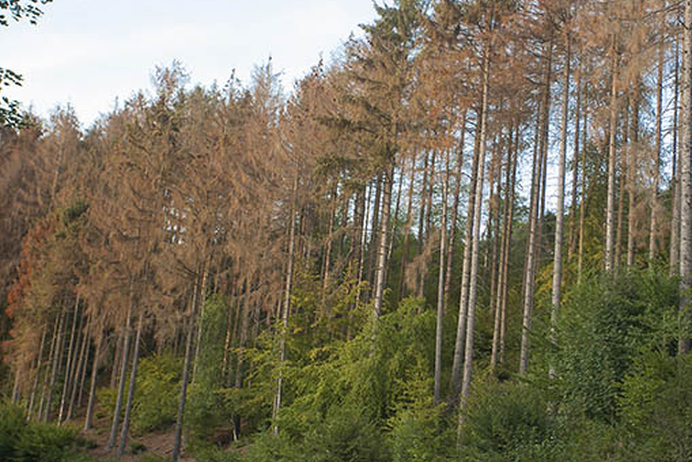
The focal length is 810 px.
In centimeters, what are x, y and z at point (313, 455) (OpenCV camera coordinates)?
(-97, 679, 2464)

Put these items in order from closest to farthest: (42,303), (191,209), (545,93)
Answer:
(545,93) < (191,209) < (42,303)

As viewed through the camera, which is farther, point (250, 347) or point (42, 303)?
point (42, 303)

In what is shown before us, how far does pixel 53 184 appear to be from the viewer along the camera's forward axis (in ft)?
161

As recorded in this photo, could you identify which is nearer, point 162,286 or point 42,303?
point 162,286

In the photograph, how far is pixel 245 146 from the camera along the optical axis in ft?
106

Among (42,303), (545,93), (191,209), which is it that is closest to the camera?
(545,93)

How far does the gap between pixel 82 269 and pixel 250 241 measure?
52.3 ft

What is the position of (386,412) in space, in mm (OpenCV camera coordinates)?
(1351, 5948, 26563)

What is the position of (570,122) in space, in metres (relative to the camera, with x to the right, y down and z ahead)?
(8.78, -4.23, 31.01)

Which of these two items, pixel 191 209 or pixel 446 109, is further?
pixel 191 209

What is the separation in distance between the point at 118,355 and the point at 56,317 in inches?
197

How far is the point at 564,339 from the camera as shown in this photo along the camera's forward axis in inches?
780

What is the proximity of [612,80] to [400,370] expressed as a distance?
11.4 meters

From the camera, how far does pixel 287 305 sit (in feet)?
99.8

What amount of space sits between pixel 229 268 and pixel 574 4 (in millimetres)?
19007

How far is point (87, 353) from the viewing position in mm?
49897

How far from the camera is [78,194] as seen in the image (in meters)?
45.2

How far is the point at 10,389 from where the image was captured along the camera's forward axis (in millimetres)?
53538

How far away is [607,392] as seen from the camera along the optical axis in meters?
18.2

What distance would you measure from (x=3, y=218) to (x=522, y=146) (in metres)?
31.0

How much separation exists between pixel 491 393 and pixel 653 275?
192 inches

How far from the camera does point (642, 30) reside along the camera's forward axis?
1706 cm
